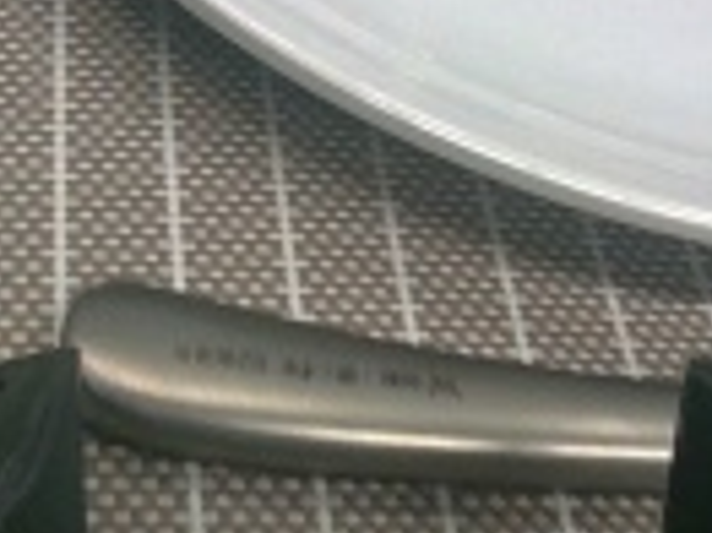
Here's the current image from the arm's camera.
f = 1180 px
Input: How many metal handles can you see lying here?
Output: There is one metal handle.
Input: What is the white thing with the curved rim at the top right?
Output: a white plate or dish
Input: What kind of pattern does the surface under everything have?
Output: brown-grey weave with pale stripes
Input: please estimate depth for the surface at <334, 2>
Output: ~6.0 in
Input: What's the z-distance of the brushed-steel knife at <644, 421> from the camera?
Output: ~5.0 in
